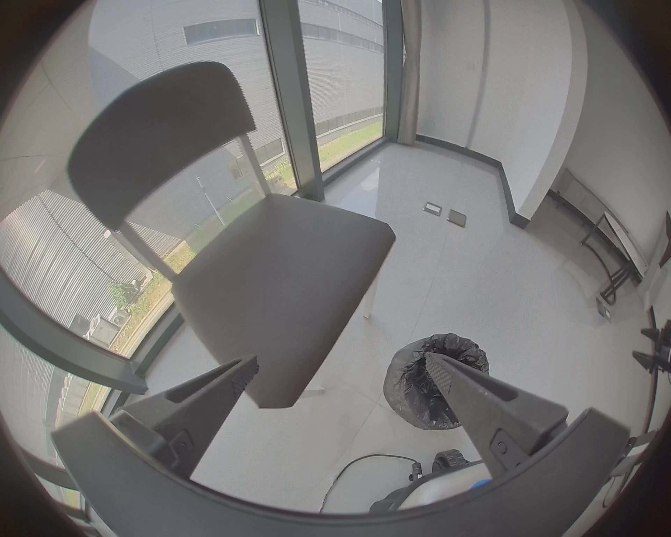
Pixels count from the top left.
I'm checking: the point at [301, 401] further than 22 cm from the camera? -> Yes.
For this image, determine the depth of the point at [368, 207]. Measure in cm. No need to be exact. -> Approximately 89 cm.
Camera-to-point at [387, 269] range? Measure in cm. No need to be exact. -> Approximately 70 cm.
